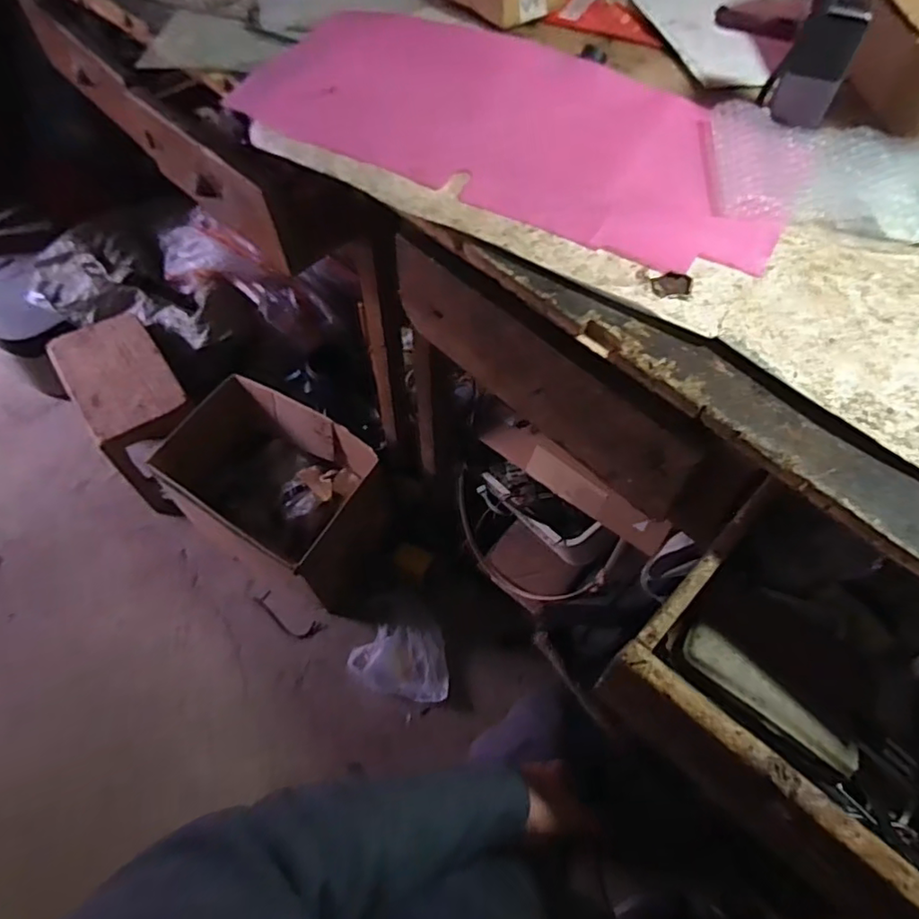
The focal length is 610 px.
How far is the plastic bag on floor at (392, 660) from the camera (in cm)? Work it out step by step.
Opposite edges: (346, 666), (448, 666)
True size: about 18.9 cm
Size in the image = 448 - 346 = 102 px
Depth = focal length * true size / size in the image = 610 * 18.9 / 102 = 113.0 cm
